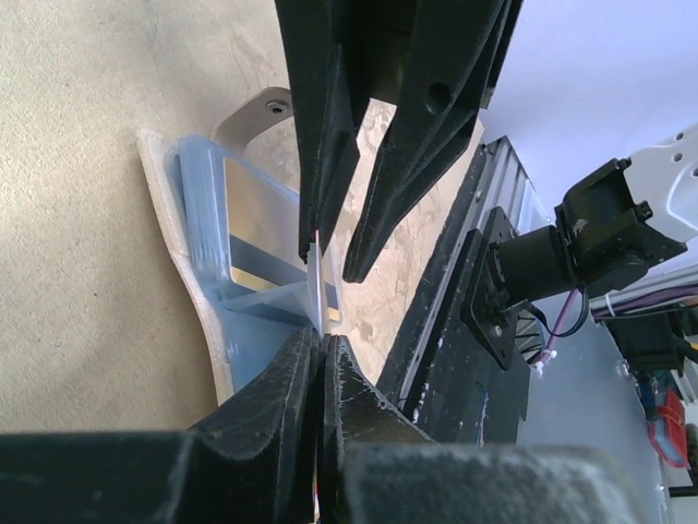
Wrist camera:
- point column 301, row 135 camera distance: 16.3 centimeters
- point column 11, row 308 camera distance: 14.3 centimeters
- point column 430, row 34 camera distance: 12.9 centimeters
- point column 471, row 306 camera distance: 38.2 centimeters
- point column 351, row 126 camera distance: 18.6 centimeters
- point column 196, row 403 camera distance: 18.1 centimeters
